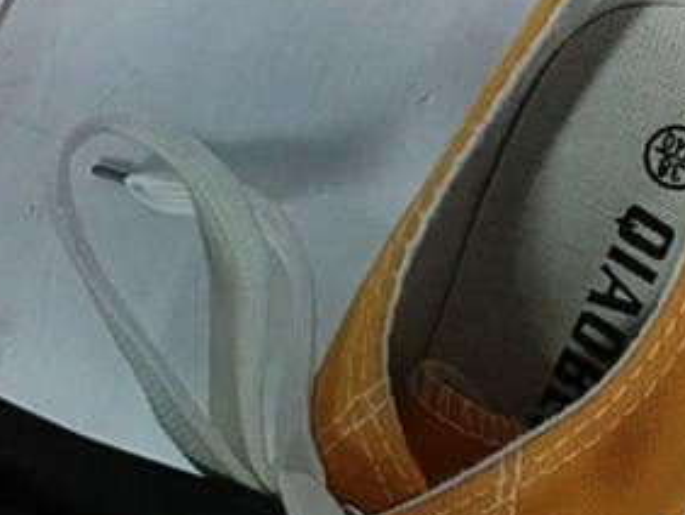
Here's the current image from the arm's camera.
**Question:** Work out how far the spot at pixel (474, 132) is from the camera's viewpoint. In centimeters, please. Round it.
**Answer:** 11 centimeters

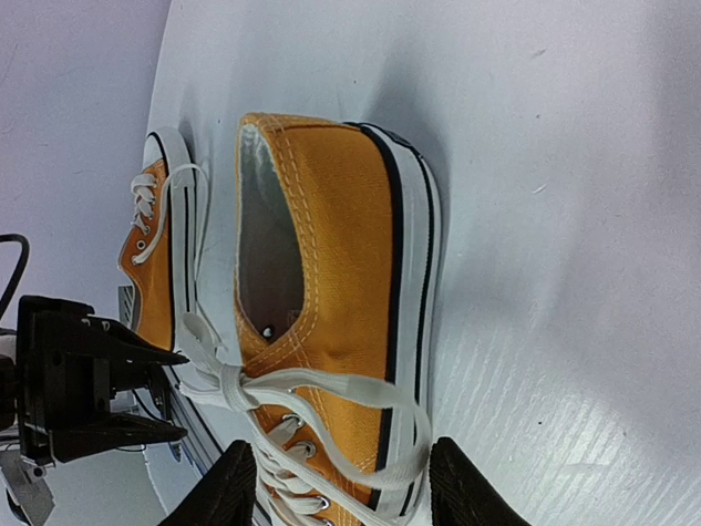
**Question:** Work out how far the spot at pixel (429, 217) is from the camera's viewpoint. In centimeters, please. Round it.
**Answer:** 14 centimeters

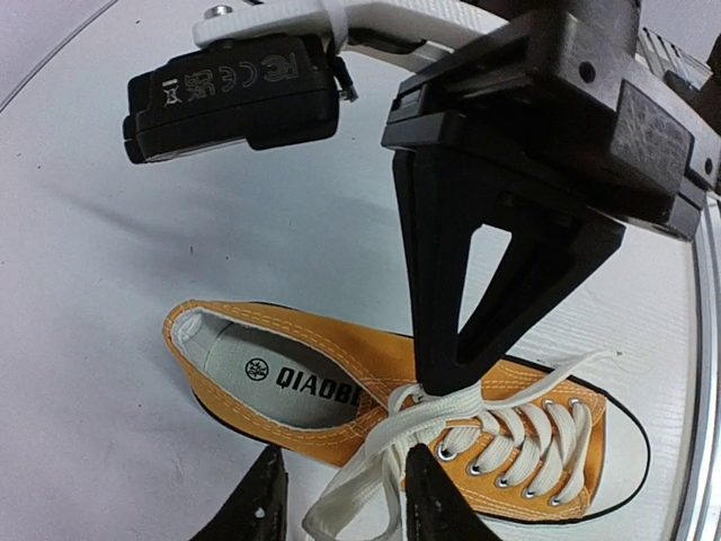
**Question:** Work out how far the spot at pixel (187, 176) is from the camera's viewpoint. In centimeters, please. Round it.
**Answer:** 25 centimeters

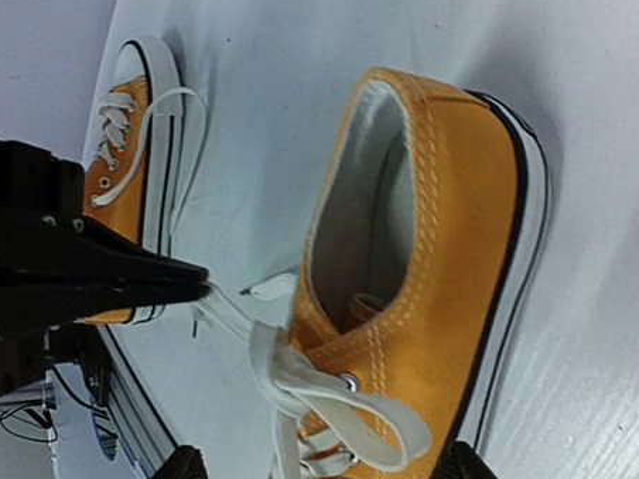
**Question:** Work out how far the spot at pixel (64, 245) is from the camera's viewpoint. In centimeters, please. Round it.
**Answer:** 15 centimeters

